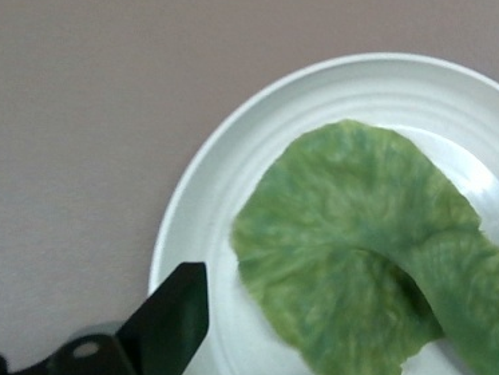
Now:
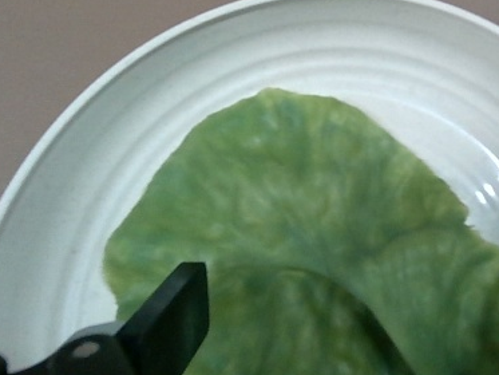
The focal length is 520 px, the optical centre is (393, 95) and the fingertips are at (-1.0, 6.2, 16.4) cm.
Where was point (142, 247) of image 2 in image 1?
[259, 225]
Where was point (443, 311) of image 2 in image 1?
[461, 285]
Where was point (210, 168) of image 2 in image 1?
[307, 174]
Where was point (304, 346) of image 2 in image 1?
[368, 299]
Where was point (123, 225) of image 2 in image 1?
[245, 208]
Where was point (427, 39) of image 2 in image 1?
[462, 95]
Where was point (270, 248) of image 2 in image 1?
[346, 233]
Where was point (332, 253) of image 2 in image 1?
[390, 241]
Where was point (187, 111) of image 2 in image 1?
[289, 130]
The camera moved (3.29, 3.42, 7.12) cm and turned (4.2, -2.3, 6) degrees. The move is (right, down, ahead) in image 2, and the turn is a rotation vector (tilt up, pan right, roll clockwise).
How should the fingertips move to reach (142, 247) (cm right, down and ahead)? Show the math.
Match in image 1: (259, 225)
Lens distortion: small
Without the rotation = (259, 225) rotated by (-4.2, 2.3, -6) degrees = (295, 277)
Disparity in x = 295 - 142 = 153 px
Pixels from centre = 295 - 393 = -98 px
Depth = (focal length * move right - pixels from centre * move ahead) / disparity = (520 * 3.29 - (-98) * 7.12) / 153 = (1710.8 - (-697.76)) / 153 = 2408.56 / 153 = 15.7 cm
Right of the camera = (x - centre x) * depth / focal length = (142 - 393) * 15.7 / 520 = -7.6 cm
Down from the camera = (y - centre y) * depth / focal length = (247 - 95) * 15.7 / 520 = 4.6 cm
From the fingertips = (right, down, depth) - fingertips = (-7.6, 4.6, 15.7) - (-1.0, 6.2, 16.4) = (-6.6, -1.6, -0.7) cm
Between the fingers? no
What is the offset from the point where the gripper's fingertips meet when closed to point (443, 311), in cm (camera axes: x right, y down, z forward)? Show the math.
Match in image 1: (461, 285)
Lens distortion: small
Without the rotation = (461, 285) rotated by (-4.2, 2.3, -6) degrees = (507, 321)
Disparity in x = 507 - 443 = 64 px
Pixels from centre = 507 - 393 = 114 px
Depth = (focal length * move right - pixels from centre * move ahead) / disparity = (520 * 3.29 - 114 * 7.12) / 64 = (1710.8 - 811.68) / 64 = 899.12 / 64 = 14.0 cm
Right of the camera = (x - centre x) * depth / focal length = (443 - 393) * 14.0 / 520 = 1.3 cm
Down from the camera = (y - centre y) * depth / focal length = (311 - 95) * 14.0 / 520 = 5.8 cm
From the fingertips = (right, down, depth) - fingertips = (1.3, 5.8, 14.0) - (-1.0, 6.2, 16.4) = (2.3, -0.4, -2.4) cm
Between the fingers? maybe
